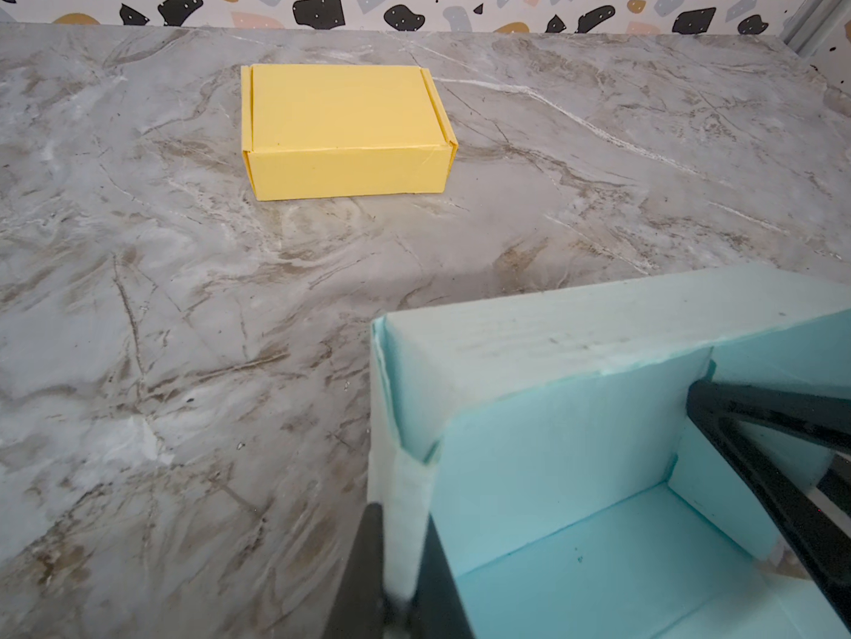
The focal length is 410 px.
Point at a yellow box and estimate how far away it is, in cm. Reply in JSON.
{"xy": [343, 131], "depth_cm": 29.6}
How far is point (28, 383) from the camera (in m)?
0.226
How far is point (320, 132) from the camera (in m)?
0.293
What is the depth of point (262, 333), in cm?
25.5
